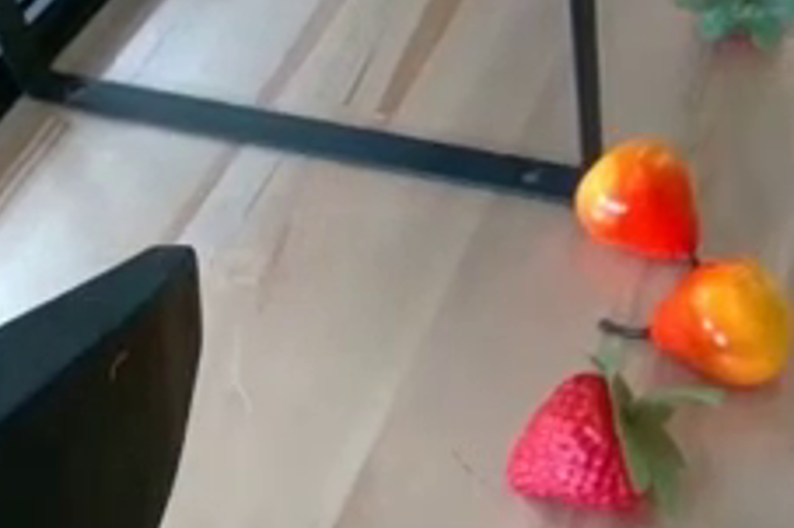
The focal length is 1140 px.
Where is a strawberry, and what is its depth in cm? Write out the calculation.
Location: (596, 456)
Endpoints: (539, 412), (678, 468)
Span in pixels = sqrt((678 - 539)^2 + (468 - 412)^2) = 150 px
Real span ≈ 3.5 cm
Distance = focal length * real span / span in pixels = 1140 * 3.5 / 150 = 26.6 cm
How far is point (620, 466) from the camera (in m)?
0.25
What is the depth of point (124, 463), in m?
0.09
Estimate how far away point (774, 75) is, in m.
0.37
